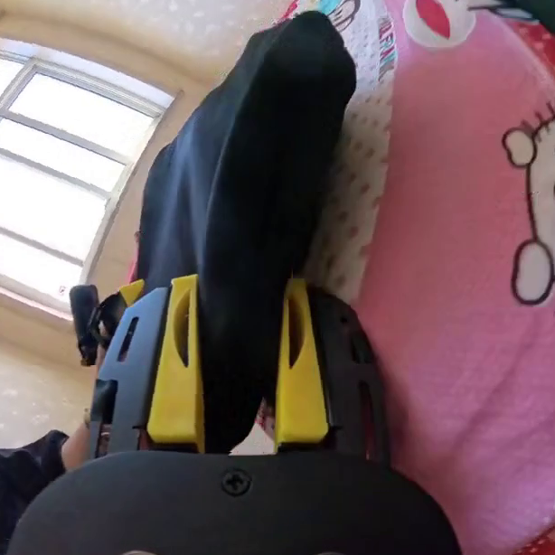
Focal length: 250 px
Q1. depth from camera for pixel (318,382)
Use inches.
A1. 2.9 inches.

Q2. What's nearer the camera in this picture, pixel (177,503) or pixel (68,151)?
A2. Pixel (177,503).

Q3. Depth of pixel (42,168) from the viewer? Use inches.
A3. 46.0 inches.

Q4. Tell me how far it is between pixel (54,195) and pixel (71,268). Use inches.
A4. 21.7 inches.

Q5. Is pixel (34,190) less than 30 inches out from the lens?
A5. No.

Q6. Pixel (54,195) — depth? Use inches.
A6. 49.3 inches.

